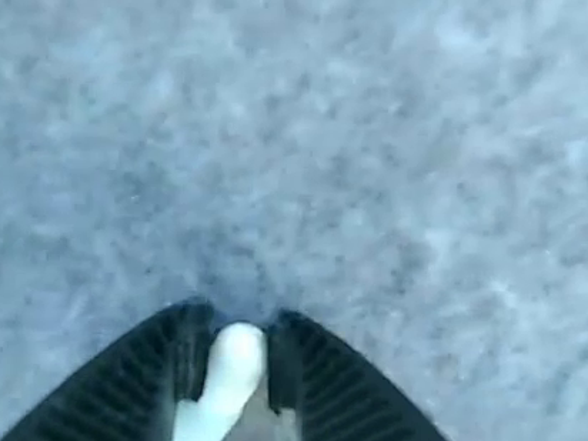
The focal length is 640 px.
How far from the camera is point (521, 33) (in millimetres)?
94

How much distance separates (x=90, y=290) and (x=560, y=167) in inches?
3.17

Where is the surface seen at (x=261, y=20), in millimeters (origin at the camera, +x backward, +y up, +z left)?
(-94, 30, 5)

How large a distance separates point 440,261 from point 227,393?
0.148ft

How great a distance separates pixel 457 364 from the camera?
0.117 m

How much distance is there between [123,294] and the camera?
0.113m

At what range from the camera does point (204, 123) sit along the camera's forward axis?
3.94 inches

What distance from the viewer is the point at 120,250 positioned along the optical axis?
109 mm

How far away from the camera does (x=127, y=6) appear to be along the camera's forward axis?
94mm

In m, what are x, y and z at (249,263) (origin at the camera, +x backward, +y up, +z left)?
(-0.110, -0.007, 0.008)

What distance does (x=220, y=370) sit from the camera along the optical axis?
4.60 inches

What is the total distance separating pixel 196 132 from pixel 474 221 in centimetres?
4.7

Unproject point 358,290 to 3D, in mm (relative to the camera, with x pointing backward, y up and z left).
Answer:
(-111, -12, -11)

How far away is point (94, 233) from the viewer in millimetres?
108

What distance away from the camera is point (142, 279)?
0.365 feet

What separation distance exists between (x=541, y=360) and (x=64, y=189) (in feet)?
0.287

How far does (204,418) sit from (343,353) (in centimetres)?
3.0

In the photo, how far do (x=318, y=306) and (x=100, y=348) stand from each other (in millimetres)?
41
